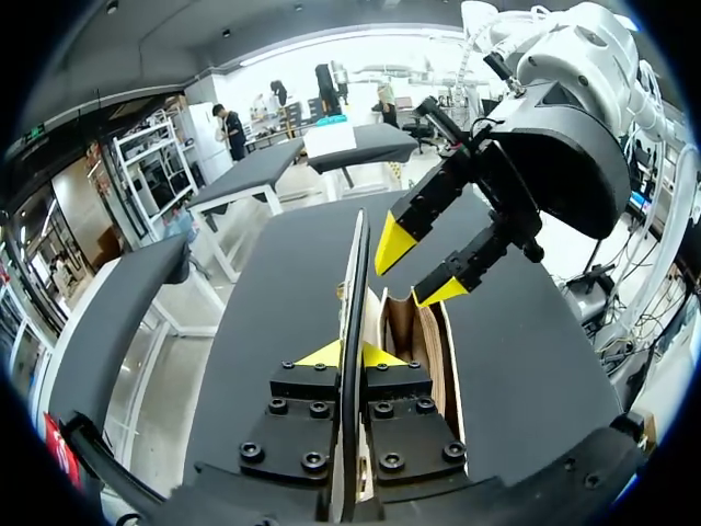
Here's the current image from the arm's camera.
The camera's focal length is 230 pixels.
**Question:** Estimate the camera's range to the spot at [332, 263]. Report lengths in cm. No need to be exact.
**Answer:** Somewhere near 52 centimeters.

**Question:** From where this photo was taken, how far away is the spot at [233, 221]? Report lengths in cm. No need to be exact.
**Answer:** That's 283 centimeters.

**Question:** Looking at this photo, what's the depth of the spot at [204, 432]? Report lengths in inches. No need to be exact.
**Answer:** Roughly 10 inches.

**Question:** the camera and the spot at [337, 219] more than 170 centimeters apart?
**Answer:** No.

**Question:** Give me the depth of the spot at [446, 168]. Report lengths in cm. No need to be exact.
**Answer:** The depth is 14 centimeters.

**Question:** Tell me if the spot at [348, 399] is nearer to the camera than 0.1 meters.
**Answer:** Yes.

